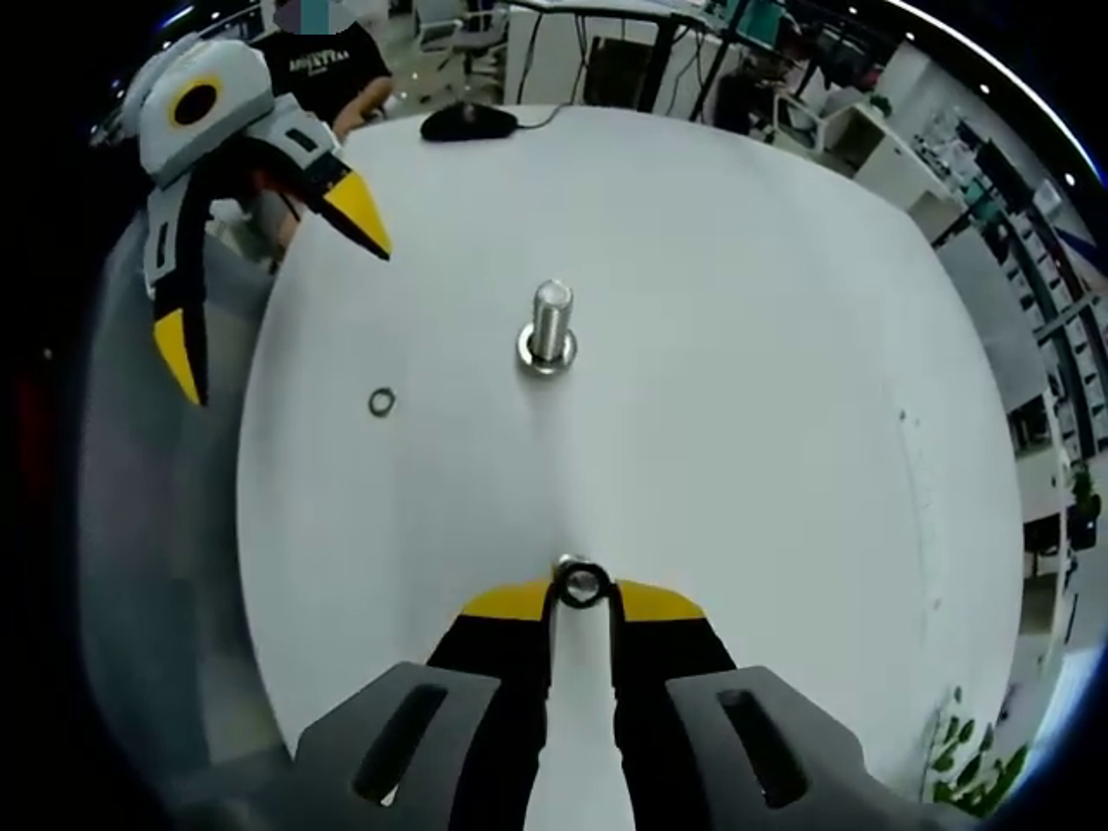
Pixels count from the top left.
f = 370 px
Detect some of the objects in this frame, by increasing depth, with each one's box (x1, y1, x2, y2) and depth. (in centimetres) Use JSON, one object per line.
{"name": "metal washer", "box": [518, 322, 577, 376], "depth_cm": 20.8}
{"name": "black computer mouse", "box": [421, 102, 519, 142], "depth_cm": 28.6}

